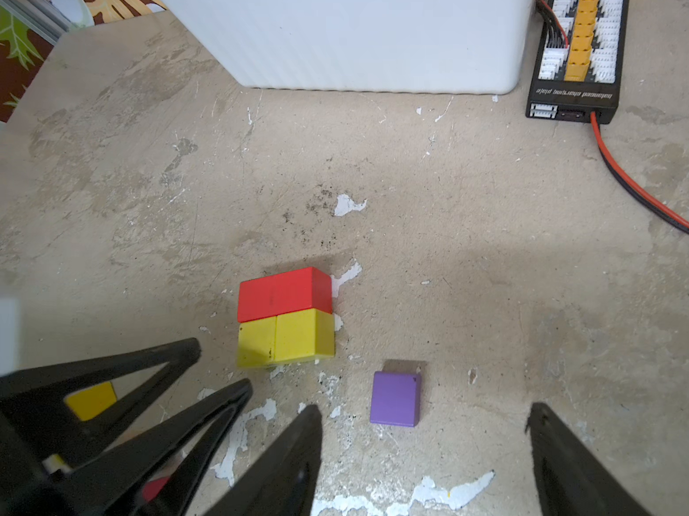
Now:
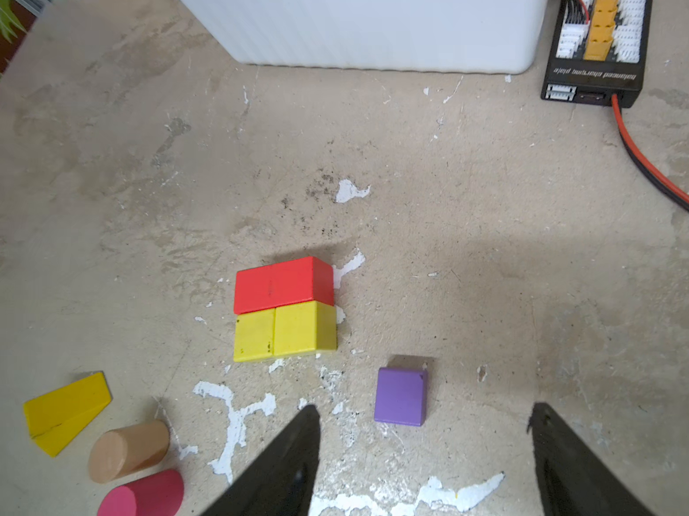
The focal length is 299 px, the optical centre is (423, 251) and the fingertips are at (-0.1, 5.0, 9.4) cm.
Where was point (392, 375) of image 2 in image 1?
[387, 378]
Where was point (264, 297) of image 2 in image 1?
[266, 305]
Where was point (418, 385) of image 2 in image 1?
[412, 388]
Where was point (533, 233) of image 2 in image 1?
[520, 242]
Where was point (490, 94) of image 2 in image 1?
[478, 113]
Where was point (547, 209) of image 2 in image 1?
[533, 219]
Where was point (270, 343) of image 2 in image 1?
[272, 350]
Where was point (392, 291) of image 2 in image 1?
[387, 299]
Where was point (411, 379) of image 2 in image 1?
[405, 382]
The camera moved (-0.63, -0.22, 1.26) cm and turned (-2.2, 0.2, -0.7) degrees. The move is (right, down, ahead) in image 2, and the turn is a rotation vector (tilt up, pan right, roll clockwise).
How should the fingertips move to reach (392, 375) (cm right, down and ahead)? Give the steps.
Same point in image 1: (387, 378)
Lens distortion: small
Without the rotation = (387, 378) rotated by (2.2, -0.2, 0.7) degrees = (385, 364)
Shift in y = 364 − 375 = -11 px
Pixels from centre = 364 − 251 = 113 px
Depth = (focal length × move down − pixels from centre × move ahead) / shift = (299 × (-0.22) − 113 × 1.26) / (-11) = (-65.78 − 142.38) / (-11) = -208.16 / (-11) = 18.9 cm
Right of the camera ≈ -2.0 cm
Down from the camera ≈ 7.3 cm
From the fingertips = (right, down, depth) − fingertips = (-2.0, 7.3, 18.9) − (-0.1, 5.0, 9.4) = (-1.9, 2.3, 9.5) cm
Between the fingers? no
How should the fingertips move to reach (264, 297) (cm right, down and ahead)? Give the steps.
Same point in image 1: (266, 305)
Lens distortion: small
Without the rotation = (266, 305) rotated by (2.2, -0.2, 0.7) degrees = (265, 291)
Shift in y = 291 − 297 = -6 px, too small to triangulate
Depth ≈ 20.6 cm
Right of the camera ≈ -11.0 cm
Down from the camera ≈ 2.9 cm
From the fingertips = (right, down, depth) − fingertips = (-11.0, 2.9, 20.6) − (-0.1, 5.0, 9.4) = (-10.9, -2.1, 11.2) cm
Between the fingers? no
